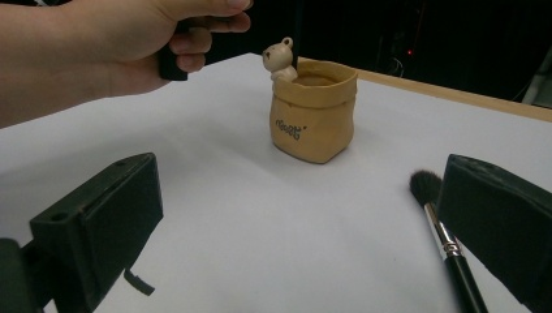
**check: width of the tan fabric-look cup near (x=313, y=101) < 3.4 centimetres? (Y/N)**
N

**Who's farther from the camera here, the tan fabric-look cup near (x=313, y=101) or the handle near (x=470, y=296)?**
tan fabric-look cup

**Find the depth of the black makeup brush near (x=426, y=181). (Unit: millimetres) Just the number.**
213

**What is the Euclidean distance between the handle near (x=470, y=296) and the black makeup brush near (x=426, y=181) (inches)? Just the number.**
3.4

